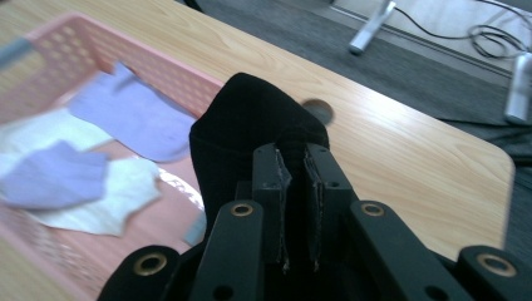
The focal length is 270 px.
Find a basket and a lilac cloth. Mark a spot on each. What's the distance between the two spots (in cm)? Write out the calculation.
Basket: at (77, 47), depth ≈ 34.6 cm
Lilac cloth: at (118, 103), depth ≈ 35.2 cm
Difference in the image plane ≈ 8.8 cm
Depth difference = 35.2 - 34.6 = 0.6 cm
Straight-line distance = √(difference in the image plane² + depth difference²) = √(8.8² + 0.6²) = 8.8 cm
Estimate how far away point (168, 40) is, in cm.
42.6
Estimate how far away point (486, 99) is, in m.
1.23
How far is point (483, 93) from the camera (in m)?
1.24
